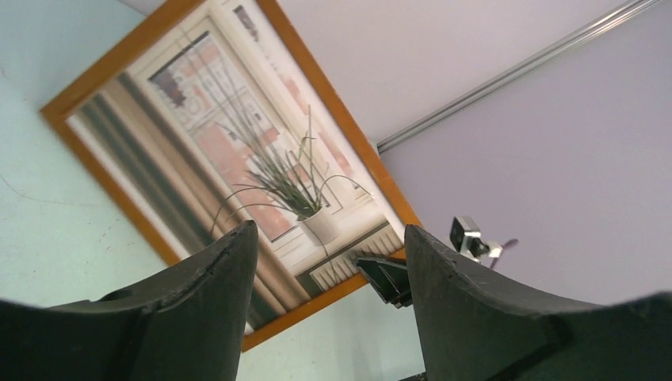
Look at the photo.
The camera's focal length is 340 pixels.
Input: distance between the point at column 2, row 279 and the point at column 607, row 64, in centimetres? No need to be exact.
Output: 116 centimetres
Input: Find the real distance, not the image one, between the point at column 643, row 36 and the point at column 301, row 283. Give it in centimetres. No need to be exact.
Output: 93 centimetres
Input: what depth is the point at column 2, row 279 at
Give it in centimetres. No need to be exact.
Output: 36 centimetres
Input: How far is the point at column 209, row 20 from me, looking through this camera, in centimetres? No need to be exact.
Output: 34 centimetres
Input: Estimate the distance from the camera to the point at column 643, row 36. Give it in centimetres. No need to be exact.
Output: 77 centimetres
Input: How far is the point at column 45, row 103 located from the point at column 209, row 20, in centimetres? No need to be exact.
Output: 29 centimetres
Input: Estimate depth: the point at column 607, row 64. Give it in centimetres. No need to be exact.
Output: 80 centimetres
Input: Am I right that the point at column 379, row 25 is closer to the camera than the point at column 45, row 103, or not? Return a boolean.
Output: false
